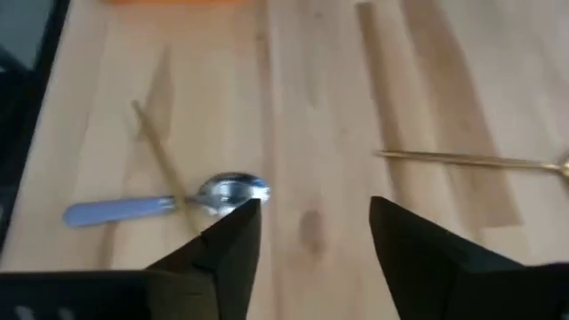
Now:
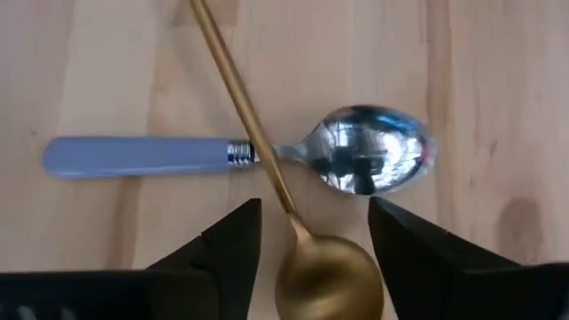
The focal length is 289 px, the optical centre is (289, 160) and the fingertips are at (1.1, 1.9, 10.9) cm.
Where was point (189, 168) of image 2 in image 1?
[142, 213]
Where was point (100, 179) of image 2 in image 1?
[95, 224]
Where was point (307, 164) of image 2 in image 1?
[203, 205]
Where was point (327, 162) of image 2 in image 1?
[214, 202]
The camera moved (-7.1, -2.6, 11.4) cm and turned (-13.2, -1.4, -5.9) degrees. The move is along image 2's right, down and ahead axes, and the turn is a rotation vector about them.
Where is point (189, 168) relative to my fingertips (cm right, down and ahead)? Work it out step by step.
In image 1: (142, 213)
Lens distortion: small
Corrected for the turn = (142, 213) rotated by (13.2, 1.4, 5.9) degrees = (151, 131)
Parallax in x = 151 - 189 = -38 px
Pixels from centre = 151 - 289 = -138 px
Depth = (focal length · move right - pixels from centre · move ahead) / parallax = (289 · (-7.1) - (-138) · 11.4) / (-38) = (-2051.9 - (-1573.2)) / (-38) = -478.7 / (-38) = 12.6 cm
Right of the camera = (x - centre x) · depth / focal length = (189 - 289) · 12.6 / 289 = -4.4 cm
Down from the camera = (y - centre y) · depth / focal length = (168 - 160) · 12.6 / 289 = 0.3 cm
Offset = (right, down, depth) - fingertips = (-4.4, 0.3, 12.6) - (1.1, 1.9, 10.9) = (-5.5, -1.6, 1.7) cm
Is that point where the fingertips would close? no
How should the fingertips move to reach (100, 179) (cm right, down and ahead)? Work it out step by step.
In image 1: (95, 224)
Lens distortion: small
Corrected for the turn = (95, 224) rotated by (13.2, 1.4, 5.9) degrees = (106, 137)
Parallax in y = 137 - 179 = -42 px
Pixels from centre = 137 - 160 = -23 px
Depth = (focal length · move down - pixels from centre · move ahead) / parallax = (289 · (-2.6) - (-23) · 11.4) / (-42) = (-751.4 - (-262.2)) / (-42) = -489.2 / (-42) = 11.6 cm
Right of the camera = (x - centre x) · depth / focal length = (100 - 289) · 11.6 / 289 = -7.6 cm
Down from the camera = (y - centre y) · depth / focal length = (179 - 160) · 11.6 / 289 = 0.8 cm
Offset = (right, down, depth) - fingertips = (-7.6, 0.8, 11.6) - (1.1, 1.9, 10.9) = (-8.7, -1.1, 0.7) cm
Is that point where the fingertips would close? no
